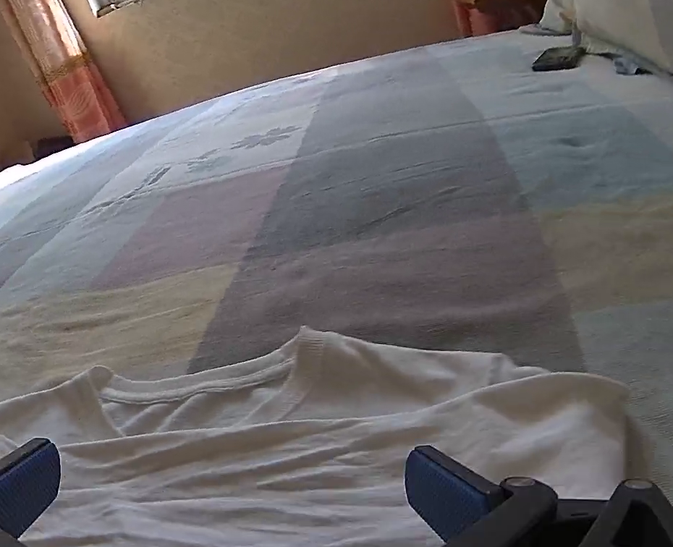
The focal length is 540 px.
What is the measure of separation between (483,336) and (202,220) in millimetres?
363

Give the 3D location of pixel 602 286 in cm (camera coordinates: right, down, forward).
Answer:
(16.7, 0.5, 30.8)

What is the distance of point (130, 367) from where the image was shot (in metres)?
0.360

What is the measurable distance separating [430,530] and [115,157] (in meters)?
1.075

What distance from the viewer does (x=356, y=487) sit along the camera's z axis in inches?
8.93

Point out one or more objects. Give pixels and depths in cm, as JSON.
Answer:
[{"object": "dark phone", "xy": [558, 58], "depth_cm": 84.1}, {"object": "collar", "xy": [209, 386], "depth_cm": 31.1}, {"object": "folded sleeve", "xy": [289, 476], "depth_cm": 24.0}, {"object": "striped pastel bedsheet", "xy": [397, 201], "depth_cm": 47.2}]

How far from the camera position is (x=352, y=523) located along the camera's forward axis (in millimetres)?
208

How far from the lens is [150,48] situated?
2260mm

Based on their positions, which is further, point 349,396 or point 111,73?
point 111,73

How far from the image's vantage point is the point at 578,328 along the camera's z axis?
11.17 inches

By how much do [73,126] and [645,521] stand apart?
8.592 ft

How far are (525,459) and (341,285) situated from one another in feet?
0.643

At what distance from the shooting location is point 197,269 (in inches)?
18.26

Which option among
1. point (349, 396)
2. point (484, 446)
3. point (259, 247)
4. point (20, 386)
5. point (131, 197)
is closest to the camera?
point (484, 446)

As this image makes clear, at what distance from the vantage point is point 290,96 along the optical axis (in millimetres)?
1110

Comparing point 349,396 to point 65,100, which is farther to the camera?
point 65,100

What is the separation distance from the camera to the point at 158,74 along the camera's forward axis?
7.608 feet

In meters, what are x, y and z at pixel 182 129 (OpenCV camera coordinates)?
(-0.319, -0.314, 1.095)
